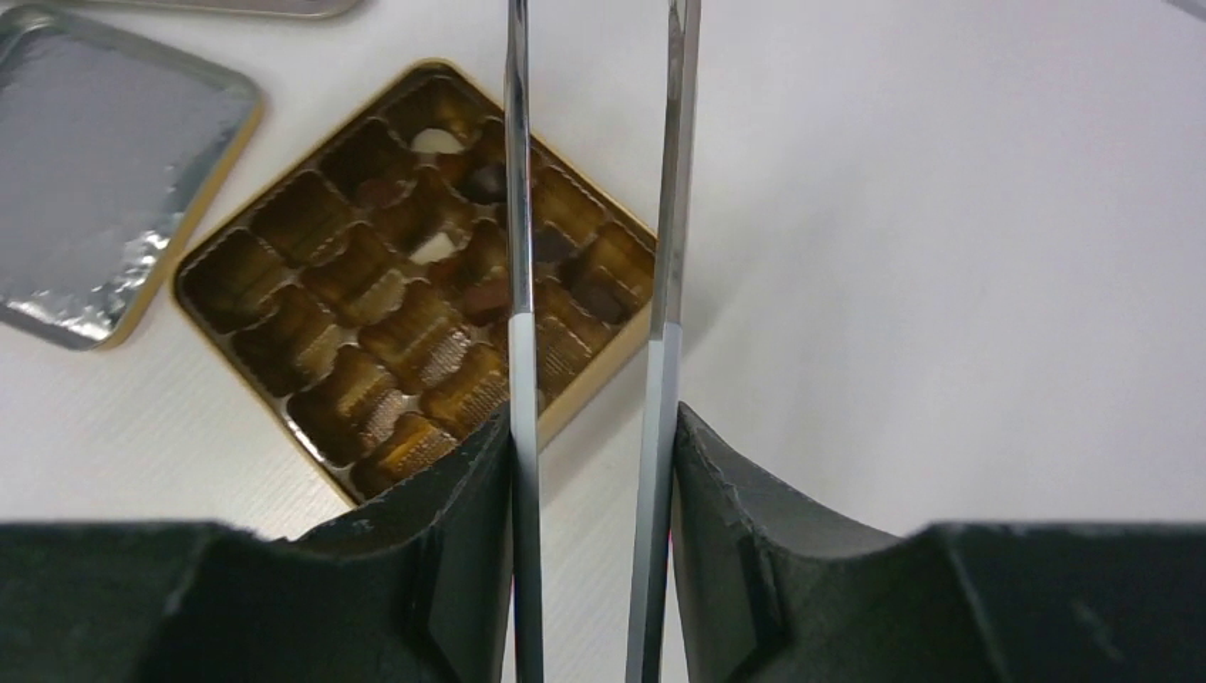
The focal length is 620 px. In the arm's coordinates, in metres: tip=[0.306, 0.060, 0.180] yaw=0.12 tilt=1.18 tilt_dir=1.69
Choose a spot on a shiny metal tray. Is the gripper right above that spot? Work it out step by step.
Shiny metal tray: pixel (127, 117)
Going straight down, the gripper lands at: (597, 472)
Error right in the picture ≈ -0.287 m
Error up in the picture ≈ 0.212 m
Picture right, in the arm's axes = (cos(yaw), sin(yaw)) = (cos(0.12), sin(0.12)) = (0.993, 0.120)
Picture up, in the arm's axes = (-sin(yaw), cos(yaw)) = (-0.120, 0.993)
Move = error right × picture right + error up × picture up = -0.287 × (0.993, 0.120) + 0.212 × (-0.120, 0.993) = (-0.310, 0.176) m
Target = tip + move = (0.306, 0.060) + (-0.310, 0.176) = (-0.004, 0.236) m
Length of the move = √((-0.310)² + 0.176²) = 0.356 m
Lined up (within 0.02 m)? 0.356 ≥ 0.02, so no
